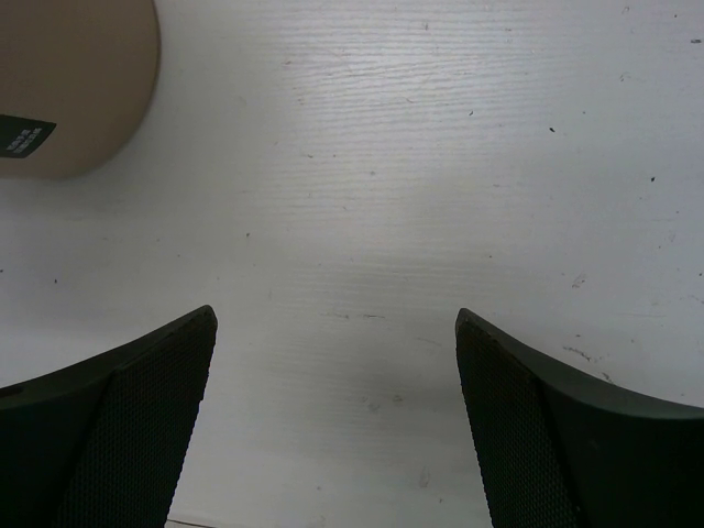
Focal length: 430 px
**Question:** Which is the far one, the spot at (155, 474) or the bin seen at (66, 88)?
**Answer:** the bin seen at (66, 88)

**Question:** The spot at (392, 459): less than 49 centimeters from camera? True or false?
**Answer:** true

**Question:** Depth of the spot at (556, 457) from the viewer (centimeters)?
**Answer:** around 7.4 centimeters

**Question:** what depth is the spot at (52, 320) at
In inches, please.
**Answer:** around 11.5 inches

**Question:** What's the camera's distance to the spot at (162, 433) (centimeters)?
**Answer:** around 10.9 centimeters

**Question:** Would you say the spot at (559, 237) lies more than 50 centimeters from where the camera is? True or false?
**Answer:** false

